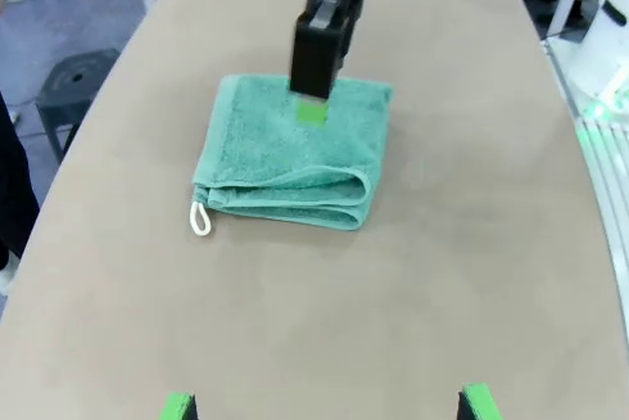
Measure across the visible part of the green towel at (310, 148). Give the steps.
Actual size ≈ 17.4 cm
Opposite edges: (208, 134), (381, 159)
Apparent size = √((381 − 208)² + (159 − 134)²) = 175 px
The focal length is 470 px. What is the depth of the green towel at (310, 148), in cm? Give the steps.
Distance from the camera = focal length × actual size ÷ apparent size = 470 × 17.4 ÷ 175 = 46.7 cm
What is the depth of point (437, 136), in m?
0.48
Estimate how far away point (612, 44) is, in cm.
61.8
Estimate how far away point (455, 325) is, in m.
0.38
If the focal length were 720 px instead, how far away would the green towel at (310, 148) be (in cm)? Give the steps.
Distance from the camera = focal length × actual size ÷ apparent size = 720 × 17.4 ÷ 175 = 71.6 cm
